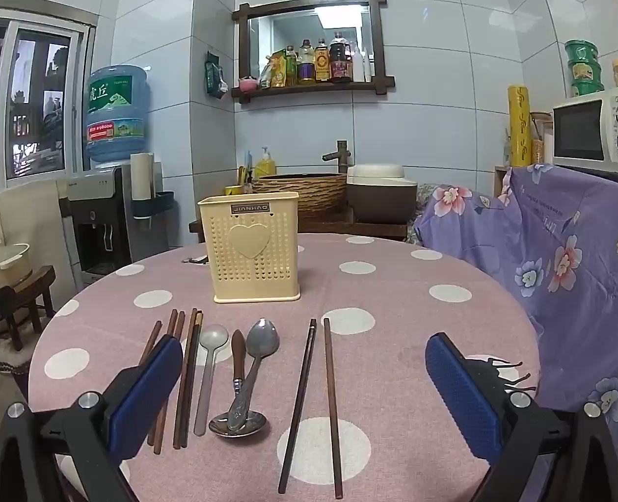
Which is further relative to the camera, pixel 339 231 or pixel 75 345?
pixel 339 231

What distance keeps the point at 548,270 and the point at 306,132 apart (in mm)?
1176

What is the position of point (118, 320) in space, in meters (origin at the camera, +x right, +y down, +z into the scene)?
(-0.291, 0.107, 0.386)

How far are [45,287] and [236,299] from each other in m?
0.52

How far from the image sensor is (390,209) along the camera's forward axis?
3.024ft

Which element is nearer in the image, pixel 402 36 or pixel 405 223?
pixel 405 223

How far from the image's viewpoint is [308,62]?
118.9 cm

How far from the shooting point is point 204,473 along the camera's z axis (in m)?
0.17

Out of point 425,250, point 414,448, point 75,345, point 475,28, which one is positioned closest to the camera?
point 414,448

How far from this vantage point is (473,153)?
123.3 cm

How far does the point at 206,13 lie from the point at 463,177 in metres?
1.43

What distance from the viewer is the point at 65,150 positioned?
927mm

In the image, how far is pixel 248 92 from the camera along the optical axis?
1282 millimetres

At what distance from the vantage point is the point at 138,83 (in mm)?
921

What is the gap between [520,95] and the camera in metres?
0.91

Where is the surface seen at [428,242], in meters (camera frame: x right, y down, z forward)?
(0.373, -0.026, 0.894)

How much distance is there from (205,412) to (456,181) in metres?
1.41
